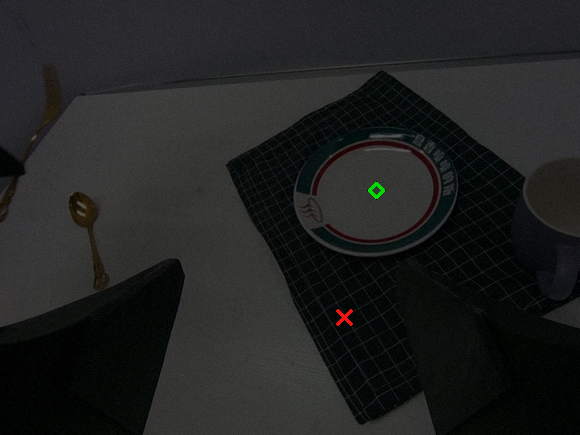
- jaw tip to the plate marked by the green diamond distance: 332 mm
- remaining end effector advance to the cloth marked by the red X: 87 mm
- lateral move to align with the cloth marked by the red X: right by 61 mm
